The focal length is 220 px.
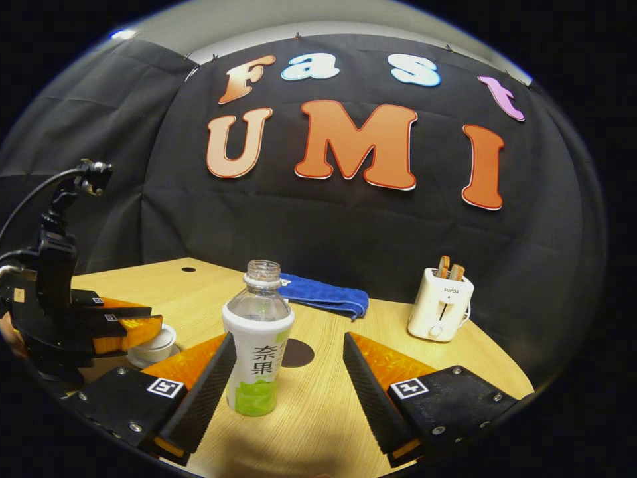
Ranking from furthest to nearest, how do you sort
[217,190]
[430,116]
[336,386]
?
[217,190], [430,116], [336,386]

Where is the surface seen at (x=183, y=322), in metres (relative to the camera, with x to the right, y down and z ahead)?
(-0.250, 0.181, 0.311)

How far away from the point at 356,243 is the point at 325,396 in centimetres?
43.8

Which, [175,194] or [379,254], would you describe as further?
[175,194]

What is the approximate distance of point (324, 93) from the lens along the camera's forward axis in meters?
0.542

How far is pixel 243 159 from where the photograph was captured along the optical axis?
0.621m

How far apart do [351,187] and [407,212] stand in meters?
0.168

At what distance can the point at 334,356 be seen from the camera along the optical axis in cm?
31.0

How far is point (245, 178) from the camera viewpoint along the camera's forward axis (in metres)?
0.630

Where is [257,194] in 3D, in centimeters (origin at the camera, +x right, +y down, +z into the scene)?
(-18.8, -16.0, 62.7)

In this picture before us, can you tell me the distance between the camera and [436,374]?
69mm

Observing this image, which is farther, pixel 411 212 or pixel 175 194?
pixel 175 194

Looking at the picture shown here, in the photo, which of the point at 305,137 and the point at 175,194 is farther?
the point at 175,194

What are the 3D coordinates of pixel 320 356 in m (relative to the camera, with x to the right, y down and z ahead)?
(0.009, 0.221, 0.306)

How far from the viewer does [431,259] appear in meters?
0.529

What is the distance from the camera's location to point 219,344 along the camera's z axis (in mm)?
111

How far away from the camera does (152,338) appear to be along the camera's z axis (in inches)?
6.71

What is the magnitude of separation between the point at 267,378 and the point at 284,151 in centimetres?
62.7

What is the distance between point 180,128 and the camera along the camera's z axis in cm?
66.5

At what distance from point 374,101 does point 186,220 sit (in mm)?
816

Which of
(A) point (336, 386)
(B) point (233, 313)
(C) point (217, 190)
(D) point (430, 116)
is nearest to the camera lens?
(B) point (233, 313)

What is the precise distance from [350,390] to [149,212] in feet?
3.185

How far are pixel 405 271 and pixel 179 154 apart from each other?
37.64 inches
